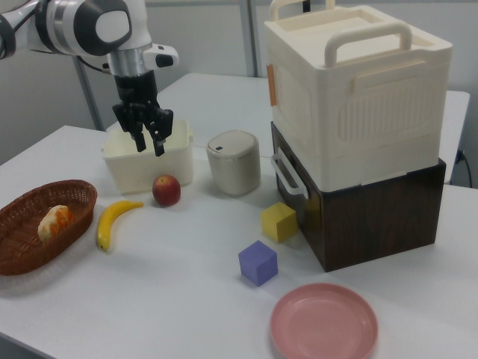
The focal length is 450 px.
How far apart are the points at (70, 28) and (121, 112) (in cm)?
24.6
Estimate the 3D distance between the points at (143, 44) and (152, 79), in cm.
7.0
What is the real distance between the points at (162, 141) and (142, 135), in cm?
5.8
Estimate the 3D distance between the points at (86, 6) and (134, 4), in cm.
10.2
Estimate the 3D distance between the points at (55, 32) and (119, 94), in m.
0.175
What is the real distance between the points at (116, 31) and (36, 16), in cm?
13.1
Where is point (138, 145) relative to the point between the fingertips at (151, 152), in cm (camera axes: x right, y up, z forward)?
-2.6, 1.4, -0.5
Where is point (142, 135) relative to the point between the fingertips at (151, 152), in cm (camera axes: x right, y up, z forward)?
-1.9, 3.5, -0.1
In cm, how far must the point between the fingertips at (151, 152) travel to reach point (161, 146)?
4.2
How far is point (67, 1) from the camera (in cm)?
71.2
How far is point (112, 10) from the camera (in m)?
0.721
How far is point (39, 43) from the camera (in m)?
0.758
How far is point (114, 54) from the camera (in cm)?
80.9
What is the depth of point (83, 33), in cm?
70.3
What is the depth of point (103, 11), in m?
0.709
